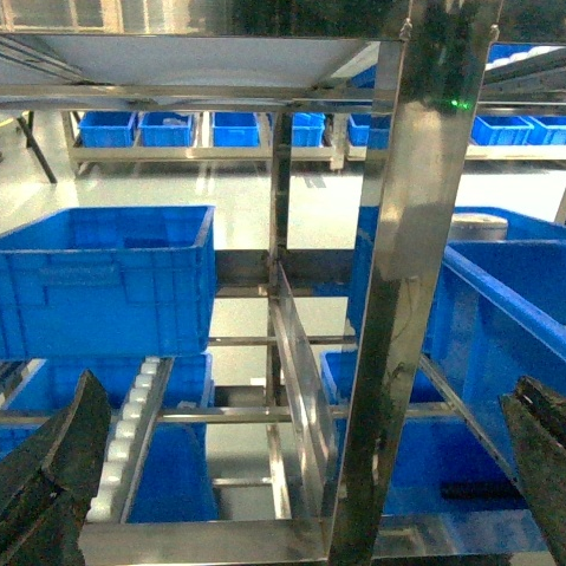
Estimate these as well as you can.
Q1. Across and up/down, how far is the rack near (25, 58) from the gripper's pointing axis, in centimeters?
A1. left 16, then up 5

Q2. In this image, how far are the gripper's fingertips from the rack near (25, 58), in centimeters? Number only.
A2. 30

